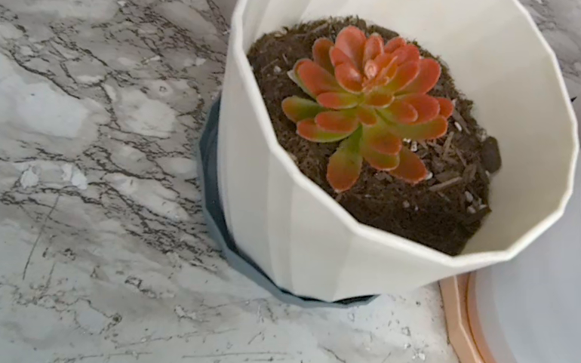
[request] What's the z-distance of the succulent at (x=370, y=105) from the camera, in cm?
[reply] 18.2 centimetres
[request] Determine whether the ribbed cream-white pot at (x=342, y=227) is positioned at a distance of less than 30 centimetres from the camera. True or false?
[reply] true
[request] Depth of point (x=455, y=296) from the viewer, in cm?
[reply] 27.3 centimetres
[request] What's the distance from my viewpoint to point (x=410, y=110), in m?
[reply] 0.184 metres
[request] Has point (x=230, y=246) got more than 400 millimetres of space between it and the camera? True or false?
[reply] false
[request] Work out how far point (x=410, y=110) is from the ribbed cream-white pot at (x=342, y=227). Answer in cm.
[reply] 6.1 centimetres
